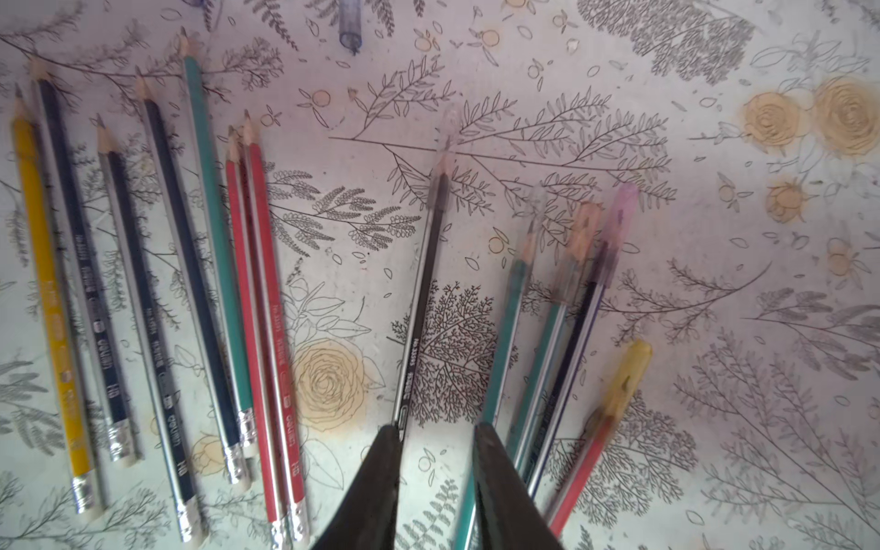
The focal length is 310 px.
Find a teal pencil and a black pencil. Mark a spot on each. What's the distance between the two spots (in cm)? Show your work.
Teal pencil: at (224, 266), depth ≈ 13.8 cm
Black pencil: at (166, 173), depth ≈ 14.0 cm
Gap in the image plane ≈ 4.8 cm
Depth gap = 14.0 - 13.8 = 0.2 cm
Distance = √(gap in the image plane² + depth gap²) = √(4.8² + 0.2²) = 4.8 cm
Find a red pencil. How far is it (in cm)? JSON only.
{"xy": [273, 310], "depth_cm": 13.8}
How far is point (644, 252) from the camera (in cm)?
15.1
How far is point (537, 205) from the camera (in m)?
0.145
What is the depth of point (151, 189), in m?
0.145
